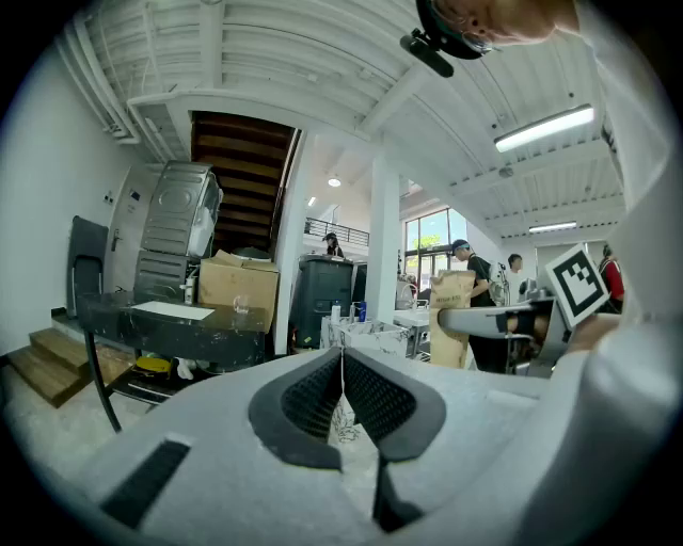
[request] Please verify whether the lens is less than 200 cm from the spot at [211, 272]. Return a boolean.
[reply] True
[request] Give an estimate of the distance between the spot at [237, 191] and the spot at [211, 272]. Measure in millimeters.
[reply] The spot at [211, 272] lies at a distance from the spot at [237, 191] of about 1796 mm.
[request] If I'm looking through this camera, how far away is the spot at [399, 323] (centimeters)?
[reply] Relative to the camera, the spot at [399, 323] sits at a depth of 150.9 cm.
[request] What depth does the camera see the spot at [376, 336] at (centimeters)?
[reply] The camera is separated from the spot at [376, 336] by 88.8 cm.
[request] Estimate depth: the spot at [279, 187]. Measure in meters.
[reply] In camera coordinates, the spot at [279, 187] has a depth of 2.049 m.
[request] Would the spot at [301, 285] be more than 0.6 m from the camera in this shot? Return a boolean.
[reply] True
